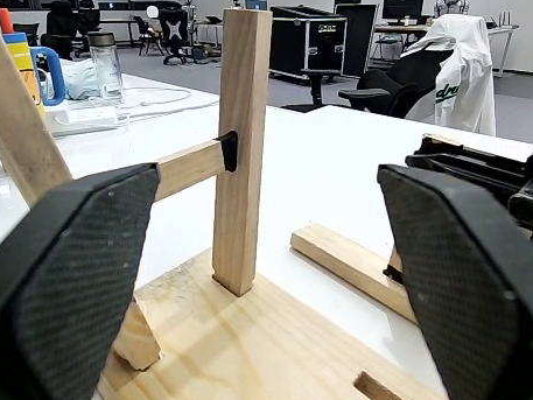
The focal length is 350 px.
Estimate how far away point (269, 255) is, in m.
0.35
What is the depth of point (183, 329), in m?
0.25
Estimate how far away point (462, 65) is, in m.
1.58
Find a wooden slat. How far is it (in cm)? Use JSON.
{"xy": [247, 32], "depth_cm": 25.1}
